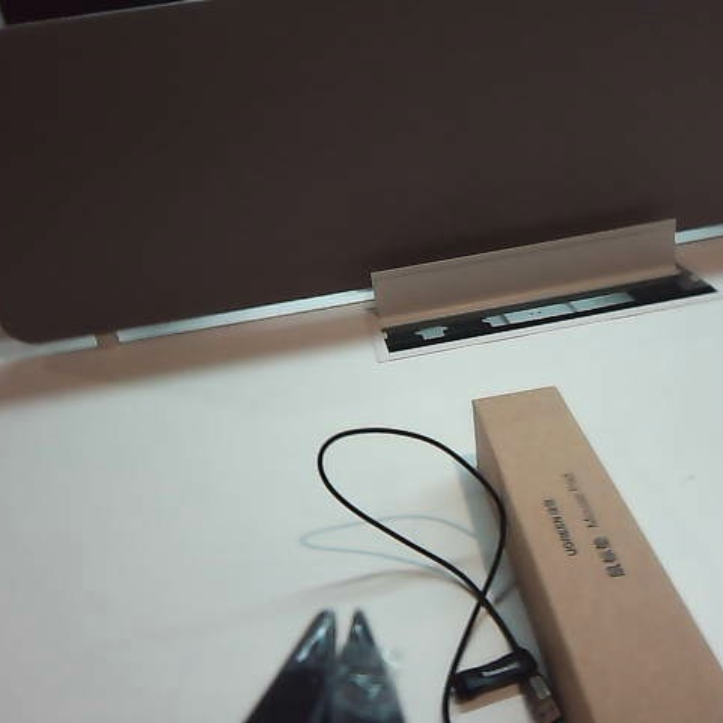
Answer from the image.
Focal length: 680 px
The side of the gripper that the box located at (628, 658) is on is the right.
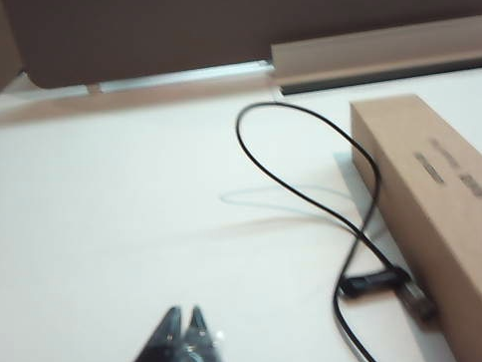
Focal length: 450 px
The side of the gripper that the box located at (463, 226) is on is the right.
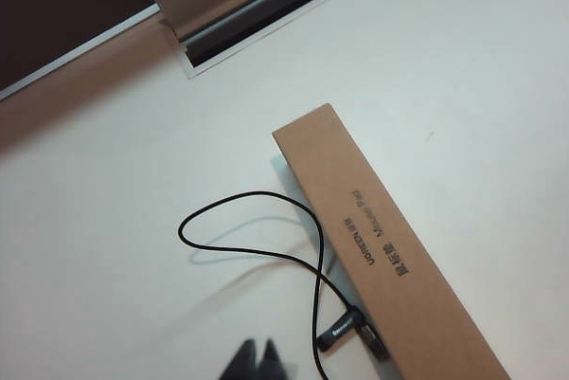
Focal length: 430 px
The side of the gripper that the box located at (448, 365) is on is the right.
